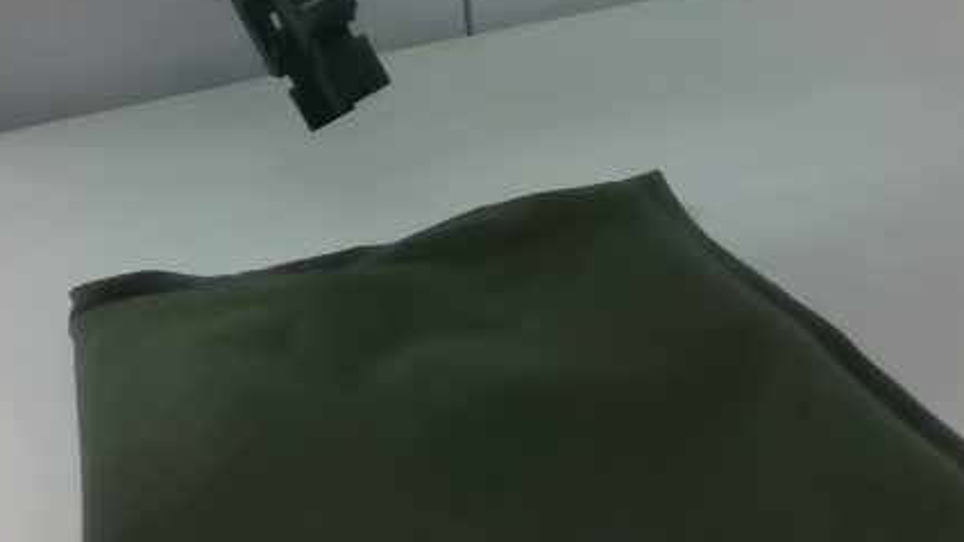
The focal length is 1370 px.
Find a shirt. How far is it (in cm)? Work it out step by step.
Position in the image: (513, 447)
Edge pixels: (80, 422), (942, 422)
Size in the image = 942 − 80 = 862 px
Actual size ≈ 26.0 cm
Depth = focal length × actual size ÷ size in the image = 1370 × 26.0 ÷ 862 = 41.3 cm
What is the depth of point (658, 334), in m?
0.434
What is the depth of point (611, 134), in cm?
63.7
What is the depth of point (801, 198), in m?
0.547
